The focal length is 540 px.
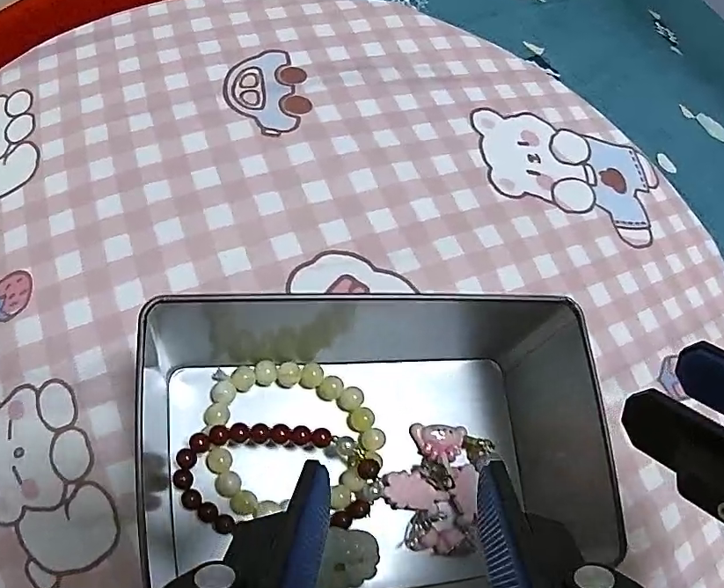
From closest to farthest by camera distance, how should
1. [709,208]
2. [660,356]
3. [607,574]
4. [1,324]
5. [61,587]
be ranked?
[607,574]
[61,587]
[1,324]
[660,356]
[709,208]

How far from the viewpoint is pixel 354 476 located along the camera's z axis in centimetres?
19.4

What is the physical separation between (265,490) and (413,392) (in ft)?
0.240

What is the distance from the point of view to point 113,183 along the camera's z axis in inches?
9.30

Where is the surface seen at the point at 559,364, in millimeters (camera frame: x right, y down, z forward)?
(72, 25, 187)

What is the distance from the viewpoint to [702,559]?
212 mm

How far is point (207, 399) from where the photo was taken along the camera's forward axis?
202 mm

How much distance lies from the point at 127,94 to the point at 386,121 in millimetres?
144

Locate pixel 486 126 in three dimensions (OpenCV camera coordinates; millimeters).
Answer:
(72, -100, 303)

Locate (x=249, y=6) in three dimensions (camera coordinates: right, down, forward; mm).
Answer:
(-75, -186, 309)

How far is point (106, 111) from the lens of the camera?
0.254 meters

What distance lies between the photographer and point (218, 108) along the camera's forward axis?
0.268 metres

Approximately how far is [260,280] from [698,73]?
119.2 centimetres

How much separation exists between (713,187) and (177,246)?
0.898 metres

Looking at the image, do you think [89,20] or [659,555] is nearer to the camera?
[659,555]

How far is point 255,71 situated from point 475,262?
0.162 metres

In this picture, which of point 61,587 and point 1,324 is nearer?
point 61,587

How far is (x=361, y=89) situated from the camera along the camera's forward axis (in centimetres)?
29.4

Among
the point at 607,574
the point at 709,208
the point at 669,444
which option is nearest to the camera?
the point at 607,574

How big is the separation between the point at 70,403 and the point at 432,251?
17.5 centimetres

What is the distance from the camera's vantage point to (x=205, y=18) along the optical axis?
0.297 m

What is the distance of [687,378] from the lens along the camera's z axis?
0.447 feet

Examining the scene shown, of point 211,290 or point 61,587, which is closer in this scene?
point 61,587
